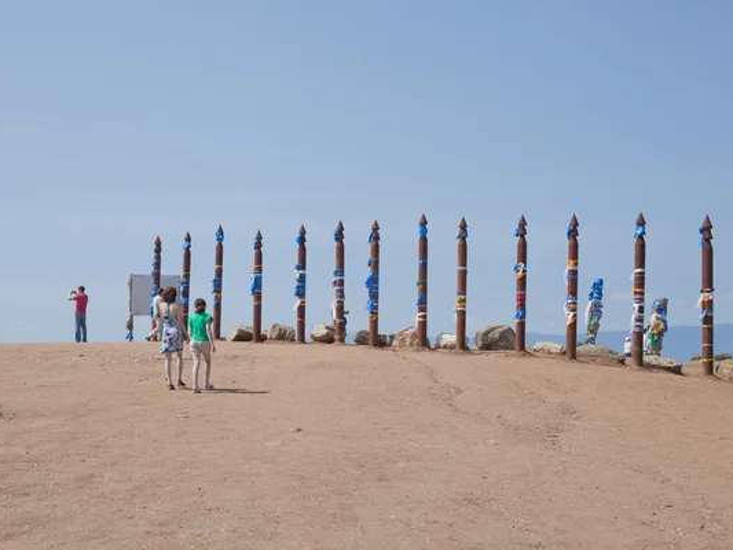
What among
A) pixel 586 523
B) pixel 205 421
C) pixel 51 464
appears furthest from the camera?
pixel 205 421

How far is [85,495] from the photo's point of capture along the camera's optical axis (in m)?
10.2

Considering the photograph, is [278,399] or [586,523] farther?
[278,399]

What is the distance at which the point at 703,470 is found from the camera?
1229 centimetres

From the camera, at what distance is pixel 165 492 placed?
10.3 m

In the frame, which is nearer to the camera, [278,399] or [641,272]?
[278,399]

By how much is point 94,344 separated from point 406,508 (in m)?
17.6

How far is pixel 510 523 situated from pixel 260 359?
41.0 feet

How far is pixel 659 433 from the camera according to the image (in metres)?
14.7

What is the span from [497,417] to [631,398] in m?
3.59

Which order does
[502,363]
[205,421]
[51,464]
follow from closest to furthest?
1. [51,464]
2. [205,421]
3. [502,363]

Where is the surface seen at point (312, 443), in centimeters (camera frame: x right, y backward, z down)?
(-73, -1273, 230)

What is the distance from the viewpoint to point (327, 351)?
2240 centimetres

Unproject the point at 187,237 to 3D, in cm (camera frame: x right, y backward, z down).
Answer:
(-568, -2975, -120)

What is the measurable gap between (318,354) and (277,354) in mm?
1131

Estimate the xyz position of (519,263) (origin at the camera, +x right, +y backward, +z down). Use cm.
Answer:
(366, -2228, -28)

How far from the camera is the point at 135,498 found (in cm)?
1009

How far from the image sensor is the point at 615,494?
1082 centimetres

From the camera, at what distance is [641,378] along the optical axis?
19.5 metres

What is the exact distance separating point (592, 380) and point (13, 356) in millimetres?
13794

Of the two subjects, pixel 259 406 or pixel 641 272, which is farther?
pixel 641 272

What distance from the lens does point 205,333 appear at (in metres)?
17.0

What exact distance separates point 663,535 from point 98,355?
16.4m
